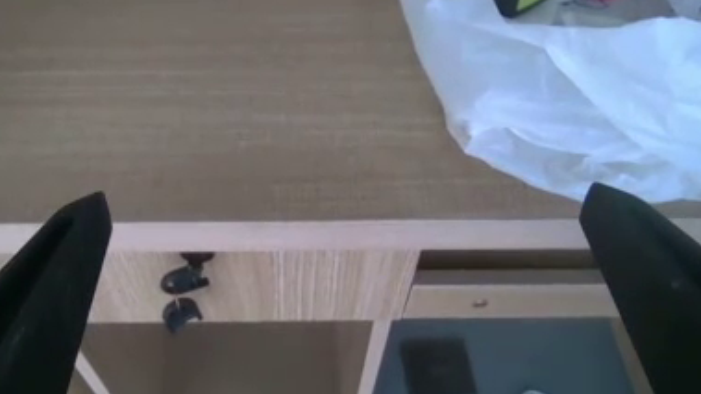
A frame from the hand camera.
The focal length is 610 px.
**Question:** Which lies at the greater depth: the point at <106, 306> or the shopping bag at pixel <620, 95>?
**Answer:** point at <106, 306>

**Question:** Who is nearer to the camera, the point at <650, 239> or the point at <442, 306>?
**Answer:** point at <650, 239>

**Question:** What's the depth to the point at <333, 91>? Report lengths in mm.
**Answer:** 405

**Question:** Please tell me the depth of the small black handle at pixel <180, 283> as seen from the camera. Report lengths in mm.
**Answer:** 368

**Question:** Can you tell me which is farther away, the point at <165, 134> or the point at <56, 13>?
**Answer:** point at <56, 13>

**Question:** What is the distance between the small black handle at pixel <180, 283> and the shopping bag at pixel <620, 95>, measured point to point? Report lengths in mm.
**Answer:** 263

